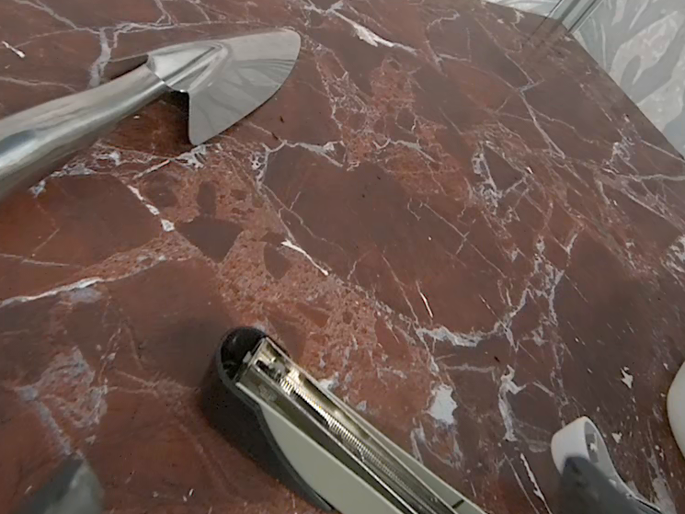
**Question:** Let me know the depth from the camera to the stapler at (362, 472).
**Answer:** Around 0.231 m.

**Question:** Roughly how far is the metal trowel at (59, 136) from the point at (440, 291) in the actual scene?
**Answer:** Around 0.210 m.

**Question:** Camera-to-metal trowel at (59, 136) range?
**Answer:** Around 0.236 m.

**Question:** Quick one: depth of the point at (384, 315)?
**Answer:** Around 0.318 m.

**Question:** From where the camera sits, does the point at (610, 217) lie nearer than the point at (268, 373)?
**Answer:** No.

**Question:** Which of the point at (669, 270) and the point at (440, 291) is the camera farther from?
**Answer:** The point at (669, 270).

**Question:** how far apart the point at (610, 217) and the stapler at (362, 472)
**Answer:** Around 0.378 m.

